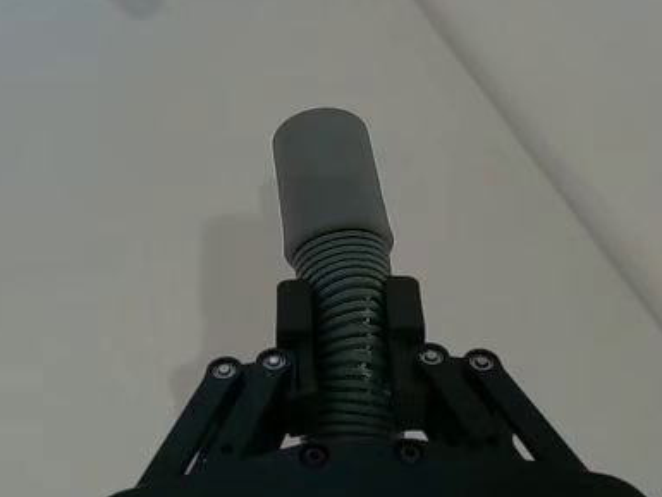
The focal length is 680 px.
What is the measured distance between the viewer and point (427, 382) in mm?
151

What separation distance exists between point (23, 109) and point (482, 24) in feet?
0.845

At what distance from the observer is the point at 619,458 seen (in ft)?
0.988

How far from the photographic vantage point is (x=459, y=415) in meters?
0.141

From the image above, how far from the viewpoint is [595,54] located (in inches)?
13.51

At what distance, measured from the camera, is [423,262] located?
31.9 centimetres

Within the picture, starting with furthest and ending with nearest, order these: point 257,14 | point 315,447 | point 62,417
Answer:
point 257,14 > point 62,417 > point 315,447

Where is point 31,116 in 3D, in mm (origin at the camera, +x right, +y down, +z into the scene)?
(-131, -58, 292)

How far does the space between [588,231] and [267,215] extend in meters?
0.176

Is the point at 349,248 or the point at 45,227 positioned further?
the point at 45,227

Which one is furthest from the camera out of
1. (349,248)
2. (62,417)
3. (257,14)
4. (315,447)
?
(257,14)

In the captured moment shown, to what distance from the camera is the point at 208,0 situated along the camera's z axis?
35.6 centimetres

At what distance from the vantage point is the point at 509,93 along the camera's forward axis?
391 mm

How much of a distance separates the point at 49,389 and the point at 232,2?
223 mm

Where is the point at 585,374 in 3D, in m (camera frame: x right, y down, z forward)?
(0.118, 0.058, 0.316)

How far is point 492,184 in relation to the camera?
1.165 feet

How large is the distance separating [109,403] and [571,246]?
0.776 feet

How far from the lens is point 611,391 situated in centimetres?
31.7

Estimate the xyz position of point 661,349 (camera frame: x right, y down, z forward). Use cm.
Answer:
(16.2, 5.0, 33.6)

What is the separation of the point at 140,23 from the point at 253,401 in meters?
0.253

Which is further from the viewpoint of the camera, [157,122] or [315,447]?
[157,122]

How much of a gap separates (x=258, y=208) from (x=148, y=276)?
5.9cm

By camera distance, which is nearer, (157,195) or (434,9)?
(157,195)
